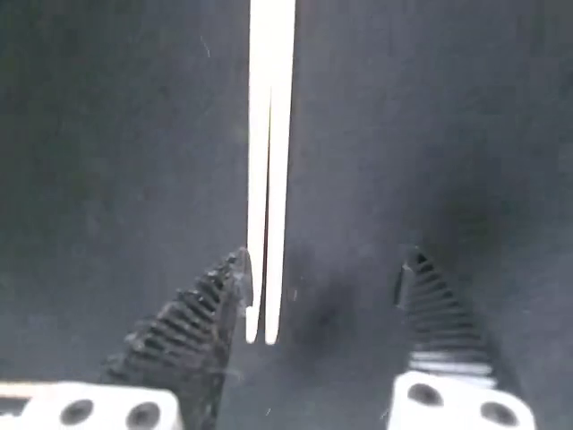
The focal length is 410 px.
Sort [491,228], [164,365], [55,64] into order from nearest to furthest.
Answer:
[164,365]
[55,64]
[491,228]

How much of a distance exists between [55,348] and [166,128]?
0.102m

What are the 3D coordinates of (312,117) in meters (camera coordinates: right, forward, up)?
(0.011, 0.141, 0.032)

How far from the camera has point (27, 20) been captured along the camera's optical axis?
12.4 cm

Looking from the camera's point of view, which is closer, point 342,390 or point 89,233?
point 89,233

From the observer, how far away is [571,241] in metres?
0.168

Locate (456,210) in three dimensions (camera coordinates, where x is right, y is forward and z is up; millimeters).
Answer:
(69, 160, -1)

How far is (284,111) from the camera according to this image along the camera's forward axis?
5.51 inches

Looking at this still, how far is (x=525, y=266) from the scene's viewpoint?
0.563ft

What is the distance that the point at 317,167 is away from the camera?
5.83 inches

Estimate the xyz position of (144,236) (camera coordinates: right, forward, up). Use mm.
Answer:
(-51, 151, -10)

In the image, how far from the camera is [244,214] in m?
0.151

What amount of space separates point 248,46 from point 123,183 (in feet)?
0.208

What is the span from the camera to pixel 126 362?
3.37 inches

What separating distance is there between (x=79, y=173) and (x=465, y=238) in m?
0.148

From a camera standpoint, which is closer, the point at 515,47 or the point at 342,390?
the point at 515,47

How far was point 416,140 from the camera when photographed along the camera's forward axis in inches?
5.83

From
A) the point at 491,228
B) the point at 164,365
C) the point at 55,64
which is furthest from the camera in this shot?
the point at 491,228

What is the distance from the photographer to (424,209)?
0.159 m

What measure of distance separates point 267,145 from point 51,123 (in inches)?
2.81

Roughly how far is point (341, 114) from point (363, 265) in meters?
0.062

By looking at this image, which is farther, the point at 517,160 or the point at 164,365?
the point at 517,160

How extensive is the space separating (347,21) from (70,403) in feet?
0.415
